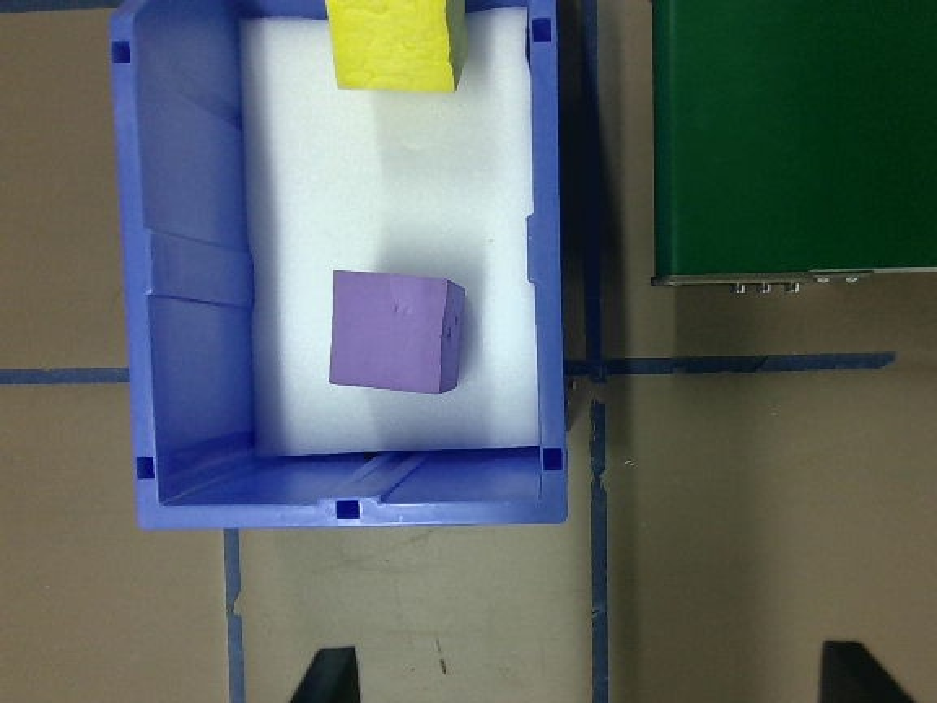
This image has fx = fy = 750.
**Horizontally in the photo, is the path from the blue bin @ x=204, y=479 to the yellow block @ x=392, y=44 to the right or to the left?
Options: left | right**
right

**For the yellow block @ x=392, y=44 to reach the purple block @ x=396, y=321, which vertical direction in the image does it need to move?
Options: up | down**
down

**Is the blue bin @ x=204, y=479 sitting left or right of the purple block @ x=396, y=321 in the photo?
Options: left | right**
left

